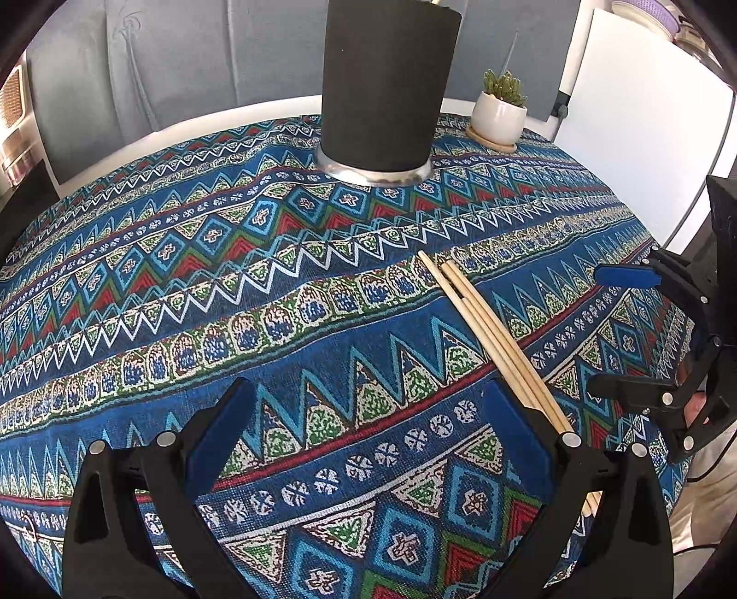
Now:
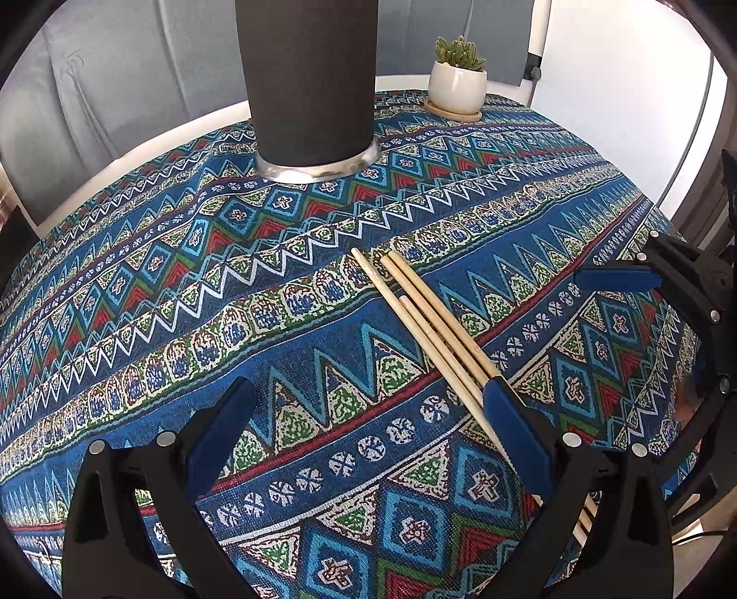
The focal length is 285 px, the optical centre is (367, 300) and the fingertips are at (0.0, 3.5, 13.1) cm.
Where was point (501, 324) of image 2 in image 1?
[539, 330]
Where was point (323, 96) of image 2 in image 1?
[399, 108]
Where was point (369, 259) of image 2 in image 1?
[434, 262]
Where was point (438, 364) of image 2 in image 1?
[494, 357]
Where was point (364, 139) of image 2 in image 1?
[423, 155]
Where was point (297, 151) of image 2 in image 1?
[363, 155]
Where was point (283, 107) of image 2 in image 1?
[357, 108]
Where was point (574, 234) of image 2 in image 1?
[593, 265]
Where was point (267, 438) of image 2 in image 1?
[347, 413]
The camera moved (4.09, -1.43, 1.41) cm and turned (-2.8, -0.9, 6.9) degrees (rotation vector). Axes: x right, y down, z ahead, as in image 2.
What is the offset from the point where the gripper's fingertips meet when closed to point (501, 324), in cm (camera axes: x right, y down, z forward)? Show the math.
Match in image 1: (539, 330)
Lens distortion: too large to triangulate
Depth ≈ 14.0 cm
Right of the camera ≈ 7.2 cm
Down from the camera ≈ 1.3 cm
From the fingertips = (right, down, depth) − fingertips = (7.2, 1.3, 14.0) − (0.0, 3.5, 13.1) = (7.2, -2.2, 0.9) cm
Between the fingers? no
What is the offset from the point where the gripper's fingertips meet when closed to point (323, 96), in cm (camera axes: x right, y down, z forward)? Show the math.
Match in image 1: (399, 108)
Lens distortion: too large to triangulate
Depth ≈ 15.8 cm
Right of the camera ≈ -3.0 cm
Down from the camera ≈ -14.1 cm
From the fingertips = (right, down, depth) − fingertips = (-3.0, -14.1, 15.8) − (0.0, 3.5, 13.1) = (-3.0, -17.6, 2.7) cm
Between the fingers? no
